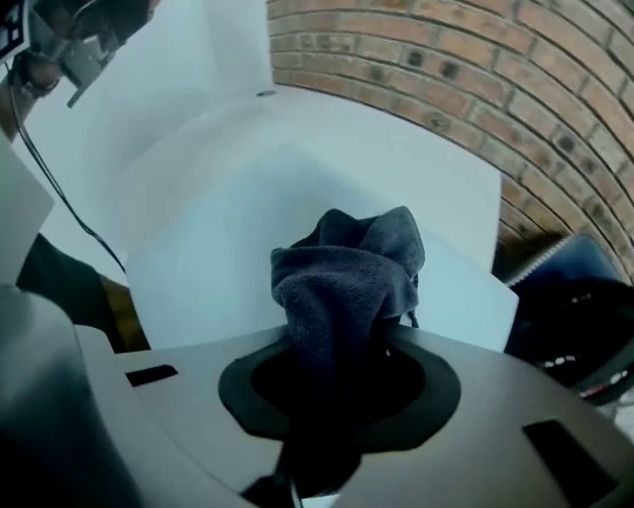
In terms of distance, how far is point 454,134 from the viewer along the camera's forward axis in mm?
276

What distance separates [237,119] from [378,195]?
41.3 centimetres

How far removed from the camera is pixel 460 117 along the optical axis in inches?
9.38

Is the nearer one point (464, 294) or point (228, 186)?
point (464, 294)

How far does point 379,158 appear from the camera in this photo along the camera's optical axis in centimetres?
26.9

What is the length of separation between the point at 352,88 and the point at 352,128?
0.599ft

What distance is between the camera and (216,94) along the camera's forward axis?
40.9 cm

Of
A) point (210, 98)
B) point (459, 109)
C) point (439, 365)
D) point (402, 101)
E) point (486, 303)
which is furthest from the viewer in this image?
point (210, 98)

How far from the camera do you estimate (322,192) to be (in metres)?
0.237

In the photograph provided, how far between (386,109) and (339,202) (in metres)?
0.348

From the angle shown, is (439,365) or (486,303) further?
(486,303)

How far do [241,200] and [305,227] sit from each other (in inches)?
4.24

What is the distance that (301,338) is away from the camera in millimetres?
83

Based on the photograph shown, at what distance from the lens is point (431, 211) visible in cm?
21.7

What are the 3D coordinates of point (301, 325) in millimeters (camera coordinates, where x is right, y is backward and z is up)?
(-8, -83, -34)

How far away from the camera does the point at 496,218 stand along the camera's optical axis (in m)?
0.207

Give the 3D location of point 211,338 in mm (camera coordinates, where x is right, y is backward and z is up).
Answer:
(-108, -165, -87)
